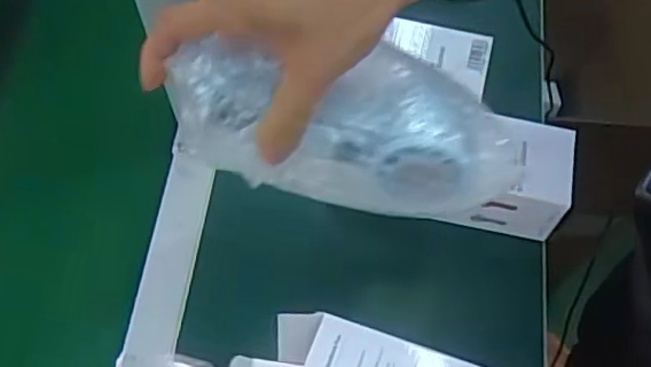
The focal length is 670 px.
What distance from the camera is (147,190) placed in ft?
2.02

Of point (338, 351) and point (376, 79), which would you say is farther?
point (338, 351)

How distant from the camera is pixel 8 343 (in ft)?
2.00

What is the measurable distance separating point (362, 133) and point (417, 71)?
0.05 m

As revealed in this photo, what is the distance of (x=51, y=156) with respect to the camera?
23.46 inches

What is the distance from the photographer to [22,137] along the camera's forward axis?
1.929ft

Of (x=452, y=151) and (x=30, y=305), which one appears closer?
(x=452, y=151)

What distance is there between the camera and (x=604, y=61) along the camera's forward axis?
1.20 meters

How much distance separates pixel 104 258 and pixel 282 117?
0.35 m

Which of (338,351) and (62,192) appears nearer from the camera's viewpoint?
(338,351)

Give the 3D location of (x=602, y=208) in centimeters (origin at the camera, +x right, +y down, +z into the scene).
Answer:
(43.1, 3.8, 104.4)

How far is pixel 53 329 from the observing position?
62.0cm

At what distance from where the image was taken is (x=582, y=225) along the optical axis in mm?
1092

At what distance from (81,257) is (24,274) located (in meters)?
0.05

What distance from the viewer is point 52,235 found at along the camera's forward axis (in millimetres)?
614

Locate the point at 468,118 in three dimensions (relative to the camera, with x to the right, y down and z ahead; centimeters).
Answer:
(7.8, -3.5, 36.6)

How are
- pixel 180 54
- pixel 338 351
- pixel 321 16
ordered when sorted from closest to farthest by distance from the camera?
1. pixel 321 16
2. pixel 180 54
3. pixel 338 351

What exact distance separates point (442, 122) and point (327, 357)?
0.569ft

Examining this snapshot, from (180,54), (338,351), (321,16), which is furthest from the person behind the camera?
(338,351)

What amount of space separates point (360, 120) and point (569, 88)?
98.6cm

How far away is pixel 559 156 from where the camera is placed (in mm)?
544

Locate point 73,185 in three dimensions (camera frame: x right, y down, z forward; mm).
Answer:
(-227, 2, 605)

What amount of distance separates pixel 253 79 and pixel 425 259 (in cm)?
30.8
